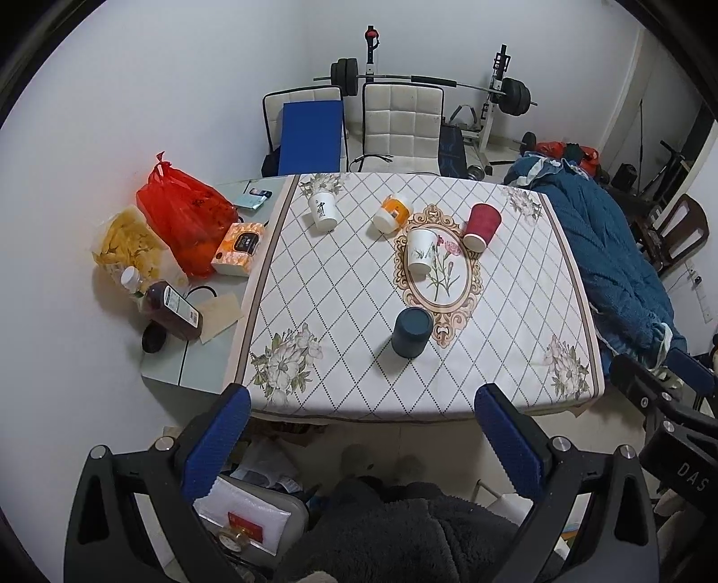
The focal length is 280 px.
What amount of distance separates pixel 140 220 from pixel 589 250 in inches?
71.72

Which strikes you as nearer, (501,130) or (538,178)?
(538,178)

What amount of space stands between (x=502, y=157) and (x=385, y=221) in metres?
2.262

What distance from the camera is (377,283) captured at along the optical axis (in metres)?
0.620

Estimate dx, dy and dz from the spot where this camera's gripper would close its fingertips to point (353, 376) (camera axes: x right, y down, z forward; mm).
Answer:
(-15, 105, 395)

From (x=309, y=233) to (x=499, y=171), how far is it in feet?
6.759

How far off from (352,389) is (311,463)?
0.796m

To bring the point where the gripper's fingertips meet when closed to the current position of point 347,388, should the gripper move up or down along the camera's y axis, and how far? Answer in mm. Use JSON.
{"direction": "down", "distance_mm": 127}

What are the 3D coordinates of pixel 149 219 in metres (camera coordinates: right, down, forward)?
(-0.512, -0.205, 0.497)

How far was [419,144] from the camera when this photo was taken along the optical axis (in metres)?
1.269

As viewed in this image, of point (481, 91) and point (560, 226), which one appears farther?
point (481, 91)

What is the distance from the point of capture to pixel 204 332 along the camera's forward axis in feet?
1.900

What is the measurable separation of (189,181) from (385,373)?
0.653 meters

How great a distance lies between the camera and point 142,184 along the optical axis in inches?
19.53

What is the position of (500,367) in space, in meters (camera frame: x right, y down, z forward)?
(0.293, 0.133, 0.519)

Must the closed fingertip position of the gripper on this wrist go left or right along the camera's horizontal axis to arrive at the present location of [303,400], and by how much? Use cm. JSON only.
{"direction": "left", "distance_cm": 11.2}

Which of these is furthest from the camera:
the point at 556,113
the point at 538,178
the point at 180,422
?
the point at 556,113

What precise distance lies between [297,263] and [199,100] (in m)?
0.696

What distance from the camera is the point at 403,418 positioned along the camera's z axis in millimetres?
497

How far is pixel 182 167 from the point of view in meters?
0.642

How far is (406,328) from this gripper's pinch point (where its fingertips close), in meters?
0.334

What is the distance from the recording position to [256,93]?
959 mm

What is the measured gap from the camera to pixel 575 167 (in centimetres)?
148.0

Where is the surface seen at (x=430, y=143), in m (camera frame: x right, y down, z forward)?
(0.367, -0.858, 1.253)

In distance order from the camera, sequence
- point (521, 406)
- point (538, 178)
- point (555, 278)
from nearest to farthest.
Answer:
point (521, 406), point (555, 278), point (538, 178)

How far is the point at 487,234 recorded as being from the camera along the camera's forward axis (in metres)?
0.609

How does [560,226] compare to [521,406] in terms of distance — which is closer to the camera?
[521,406]
